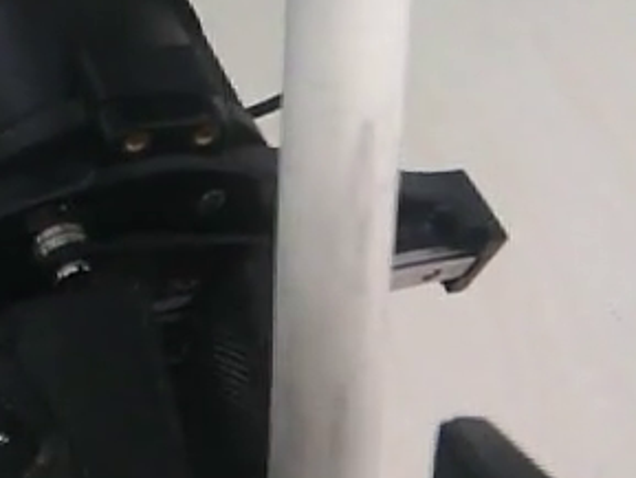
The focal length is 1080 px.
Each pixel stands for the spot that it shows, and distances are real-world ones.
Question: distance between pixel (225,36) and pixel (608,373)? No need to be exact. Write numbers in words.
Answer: Thirty centimetres

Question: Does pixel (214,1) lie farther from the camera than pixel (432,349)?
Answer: Yes

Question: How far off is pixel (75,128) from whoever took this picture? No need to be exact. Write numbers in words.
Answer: Seventeen centimetres

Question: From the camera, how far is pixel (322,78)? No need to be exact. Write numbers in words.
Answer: Eleven centimetres

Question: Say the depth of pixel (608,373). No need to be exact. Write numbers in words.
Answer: Forty-three centimetres

